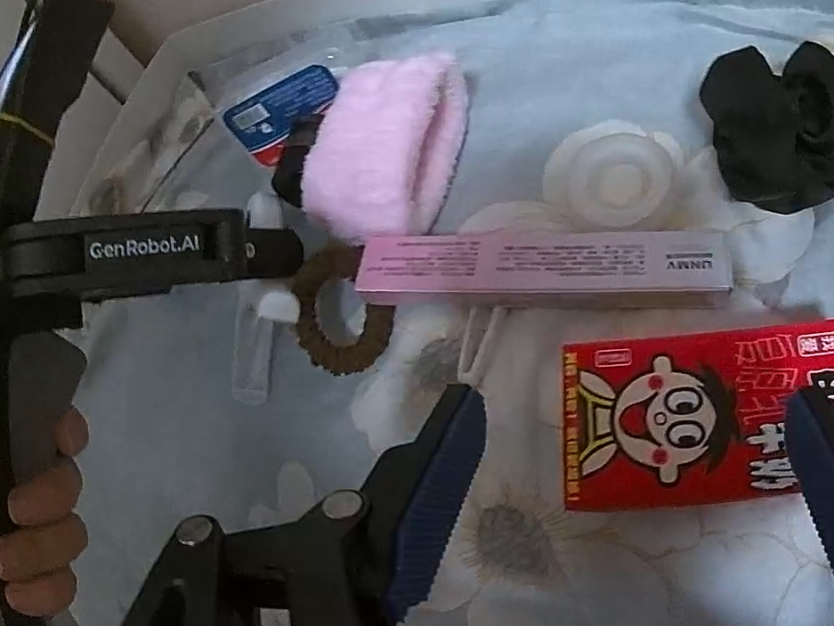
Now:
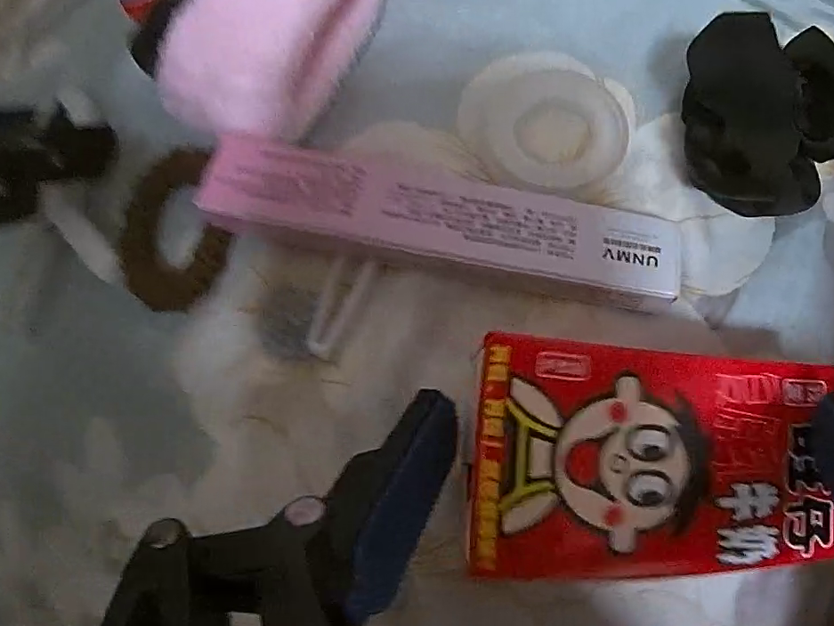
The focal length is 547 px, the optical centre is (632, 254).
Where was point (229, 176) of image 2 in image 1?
[377, 265]
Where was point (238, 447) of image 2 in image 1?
hidden
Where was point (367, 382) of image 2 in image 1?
[505, 396]
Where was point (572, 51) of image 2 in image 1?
[623, 116]
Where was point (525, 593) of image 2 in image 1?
[643, 546]
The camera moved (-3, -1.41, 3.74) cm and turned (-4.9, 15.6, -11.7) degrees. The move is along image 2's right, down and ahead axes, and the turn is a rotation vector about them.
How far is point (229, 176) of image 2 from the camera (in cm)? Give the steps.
In image 1: (377, 265)
Lens distortion: too large to triangulate
Depth by eye ≈ 11.8 cm
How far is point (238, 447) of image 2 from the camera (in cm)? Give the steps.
In image 1: hidden, so can't triangulate
Depth by eye ≈ 11.7 cm
